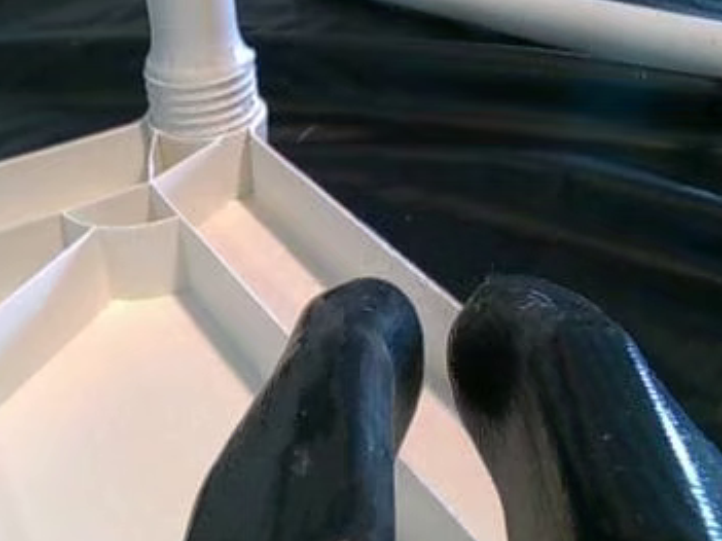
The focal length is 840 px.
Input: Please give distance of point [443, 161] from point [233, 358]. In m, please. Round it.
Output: It's about 0.17 m.
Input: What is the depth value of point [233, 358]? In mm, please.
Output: Somewhere near 279 mm.
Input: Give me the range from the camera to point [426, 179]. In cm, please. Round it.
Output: Somewhere near 40 cm.
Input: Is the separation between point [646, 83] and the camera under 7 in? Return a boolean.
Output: false
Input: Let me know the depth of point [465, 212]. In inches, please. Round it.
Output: 15 in or so.
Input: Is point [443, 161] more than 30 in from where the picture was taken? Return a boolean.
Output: false
